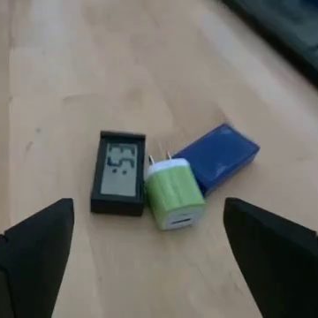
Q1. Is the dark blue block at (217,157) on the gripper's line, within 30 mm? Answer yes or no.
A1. No.

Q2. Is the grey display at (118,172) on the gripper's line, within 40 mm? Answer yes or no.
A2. Yes.

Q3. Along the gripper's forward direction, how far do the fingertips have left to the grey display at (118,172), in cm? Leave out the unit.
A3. 8.2

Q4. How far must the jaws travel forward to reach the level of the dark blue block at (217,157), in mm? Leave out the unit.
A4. 94

